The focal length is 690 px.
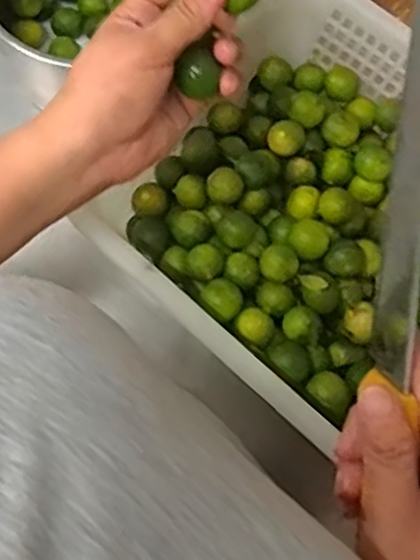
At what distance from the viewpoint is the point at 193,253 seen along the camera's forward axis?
18.04 inches

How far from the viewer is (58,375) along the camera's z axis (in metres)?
0.228

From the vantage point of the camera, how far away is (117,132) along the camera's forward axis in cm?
33.1

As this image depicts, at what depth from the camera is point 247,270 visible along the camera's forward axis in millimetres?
463

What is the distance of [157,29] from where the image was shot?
320 mm

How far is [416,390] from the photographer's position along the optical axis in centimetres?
31.5

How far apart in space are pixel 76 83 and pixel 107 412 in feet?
0.570

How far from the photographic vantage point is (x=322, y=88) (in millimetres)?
525

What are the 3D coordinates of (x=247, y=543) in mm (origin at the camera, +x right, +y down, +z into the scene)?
(11, 80, 234)

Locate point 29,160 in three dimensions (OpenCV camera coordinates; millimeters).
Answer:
(-90, -60, 333)

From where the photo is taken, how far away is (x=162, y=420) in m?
0.242

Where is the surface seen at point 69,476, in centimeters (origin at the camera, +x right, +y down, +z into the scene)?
(-4.1, 5.5, 20.8)

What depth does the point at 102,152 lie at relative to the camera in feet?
1.103

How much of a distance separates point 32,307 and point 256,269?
241 millimetres
